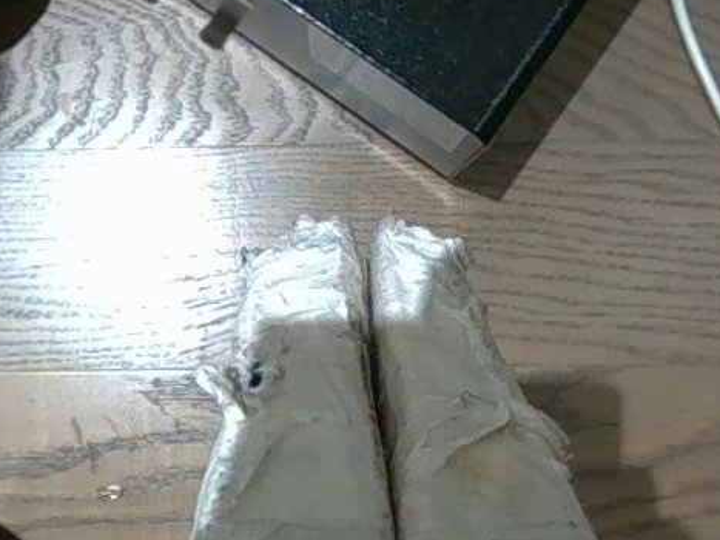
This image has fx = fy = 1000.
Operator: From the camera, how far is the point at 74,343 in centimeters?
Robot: Maybe 57.8 cm.
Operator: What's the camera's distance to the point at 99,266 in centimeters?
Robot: Maybe 58.0 cm.
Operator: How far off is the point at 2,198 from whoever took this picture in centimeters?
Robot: It's about 57.9 cm away.
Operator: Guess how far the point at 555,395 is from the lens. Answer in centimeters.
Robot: The camera is 59.2 cm from the point at 555,395.
